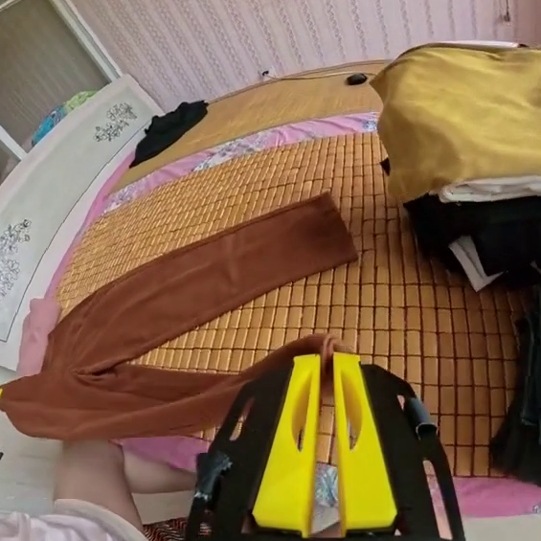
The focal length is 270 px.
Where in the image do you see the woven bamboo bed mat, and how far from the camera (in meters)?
(399, 307), 0.399 meters

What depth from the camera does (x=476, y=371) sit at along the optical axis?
0.29 metres

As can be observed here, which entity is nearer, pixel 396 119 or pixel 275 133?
pixel 396 119

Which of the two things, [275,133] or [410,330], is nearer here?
[410,330]

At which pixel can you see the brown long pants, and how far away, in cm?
(179, 298), 62.1 cm

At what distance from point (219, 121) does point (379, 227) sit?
1251 millimetres

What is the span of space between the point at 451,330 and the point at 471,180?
0.750 ft

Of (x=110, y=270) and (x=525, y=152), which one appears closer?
(x=525, y=152)

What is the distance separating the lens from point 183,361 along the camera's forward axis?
519 mm

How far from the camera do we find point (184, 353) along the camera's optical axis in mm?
530

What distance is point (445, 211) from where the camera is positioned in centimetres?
33.6

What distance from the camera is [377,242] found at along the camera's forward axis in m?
0.50

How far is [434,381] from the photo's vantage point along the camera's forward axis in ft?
1.01

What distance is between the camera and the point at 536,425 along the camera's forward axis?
170 millimetres

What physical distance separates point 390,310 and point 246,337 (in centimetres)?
26.1

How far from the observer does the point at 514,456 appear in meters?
0.17

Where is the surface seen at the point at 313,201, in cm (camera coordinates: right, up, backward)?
(9.6, 16.6, -63.6)

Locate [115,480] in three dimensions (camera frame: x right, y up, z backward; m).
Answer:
(-0.407, -0.448, -0.459)

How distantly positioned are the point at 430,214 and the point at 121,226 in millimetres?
1137
